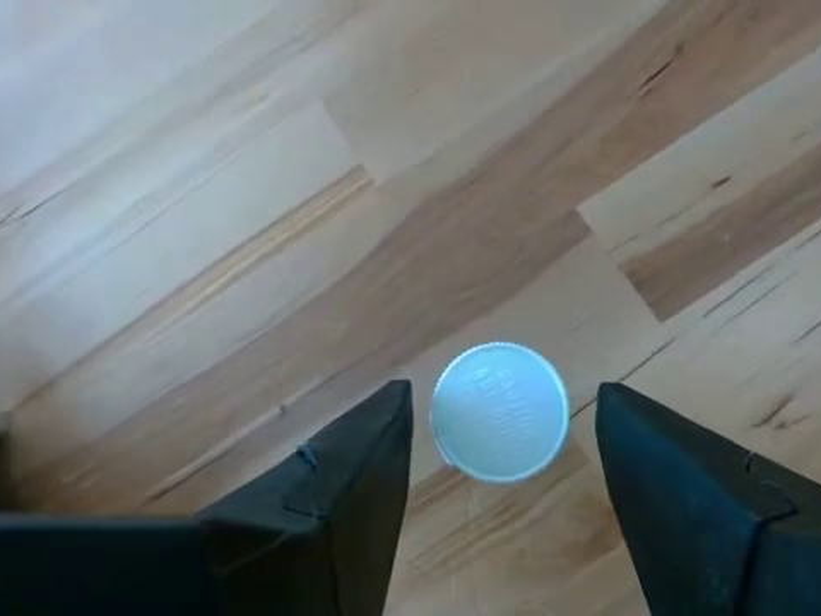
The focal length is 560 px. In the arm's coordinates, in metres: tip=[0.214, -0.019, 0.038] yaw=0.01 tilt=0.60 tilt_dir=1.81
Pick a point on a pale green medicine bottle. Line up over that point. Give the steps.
Pale green medicine bottle: at (498, 411)
Spot straight below the gripper: (515, 409)
Offset right in the picture ≈ -0.003 m
Offset up in the picture ≈ -0.001 m
Picture right, in the arm's axes = (cos(yaw), sin(yaw)) = (cos(0.01), sin(0.01)) = (1.000, 0.010)
Picture up, in the arm's axes = (-sin(yaw), cos(yaw)) = (-0.010, 1.000)
Move = offset right × picture right + offset up × picture up = -0.003 × (1.000, 0.010) + (-0.001) × (-0.010, 1.000) = (-0.003, -0.001) m
Goal = tip + move = (0.214, -0.019) + (-0.003, -0.001) = (0.211, -0.020) m
Length of the move = √((-0.003)² + (-0.001)²) = 0.003 m
Already lined up (within 0.02 m)? 0.003 < 0.02, so yes
